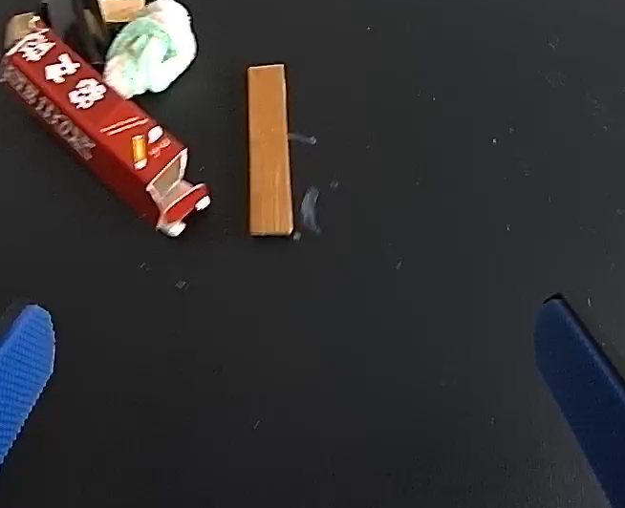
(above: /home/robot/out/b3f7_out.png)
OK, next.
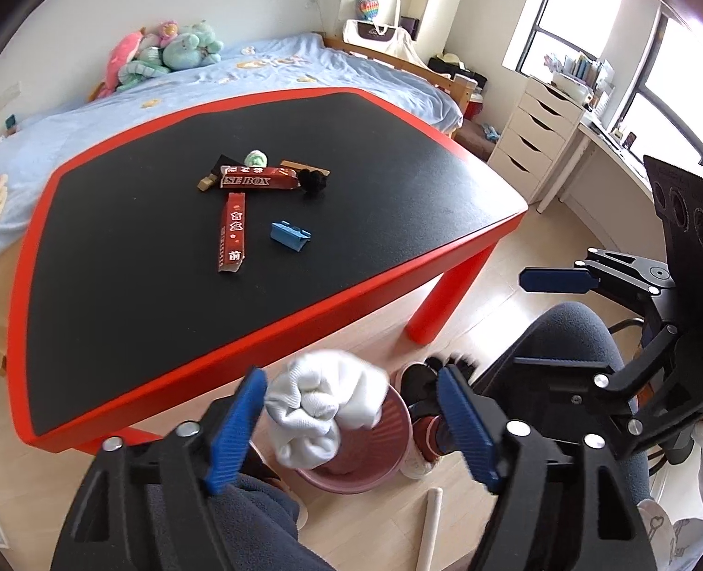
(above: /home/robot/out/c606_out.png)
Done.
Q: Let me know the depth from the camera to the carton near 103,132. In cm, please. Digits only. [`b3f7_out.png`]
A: 16.8
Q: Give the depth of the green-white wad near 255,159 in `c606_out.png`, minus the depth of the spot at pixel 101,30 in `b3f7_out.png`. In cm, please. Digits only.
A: 10.8
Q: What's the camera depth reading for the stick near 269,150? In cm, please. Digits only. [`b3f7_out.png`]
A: 17.8
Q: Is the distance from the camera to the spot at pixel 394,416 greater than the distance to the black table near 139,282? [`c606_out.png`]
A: yes
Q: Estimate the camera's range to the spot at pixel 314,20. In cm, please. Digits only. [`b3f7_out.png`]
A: 20.2
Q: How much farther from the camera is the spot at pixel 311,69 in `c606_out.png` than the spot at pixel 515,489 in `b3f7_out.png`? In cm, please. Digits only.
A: 77.2
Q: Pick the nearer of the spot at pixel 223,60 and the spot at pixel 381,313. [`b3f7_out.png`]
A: spot at pixel 381,313
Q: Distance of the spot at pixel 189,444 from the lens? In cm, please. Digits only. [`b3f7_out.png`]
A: 15.3
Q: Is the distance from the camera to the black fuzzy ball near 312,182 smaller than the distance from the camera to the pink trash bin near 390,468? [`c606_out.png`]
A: yes
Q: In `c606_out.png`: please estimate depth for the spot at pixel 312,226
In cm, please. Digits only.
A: 27.1
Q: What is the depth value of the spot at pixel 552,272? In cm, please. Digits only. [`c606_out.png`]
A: 16.1
